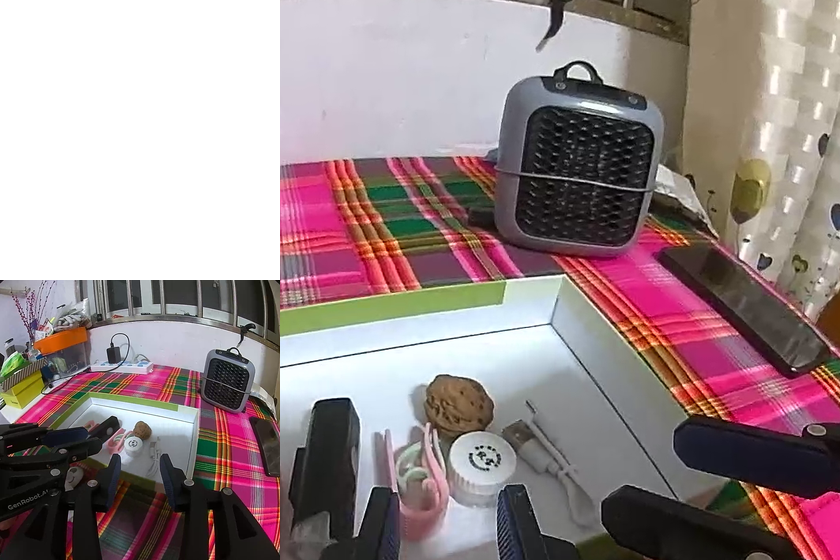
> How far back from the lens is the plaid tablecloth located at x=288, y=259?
Roughly 30.2 centimeters from the viewpoint.
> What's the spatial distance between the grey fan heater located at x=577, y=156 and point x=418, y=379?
Close to 19.6 centimeters.
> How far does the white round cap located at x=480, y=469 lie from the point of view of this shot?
Approximately 17.4 centimeters.
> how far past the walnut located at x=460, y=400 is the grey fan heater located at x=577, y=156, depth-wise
Close to 15.0 centimeters.
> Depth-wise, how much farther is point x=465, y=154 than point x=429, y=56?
Around 7.6 centimeters deeper.
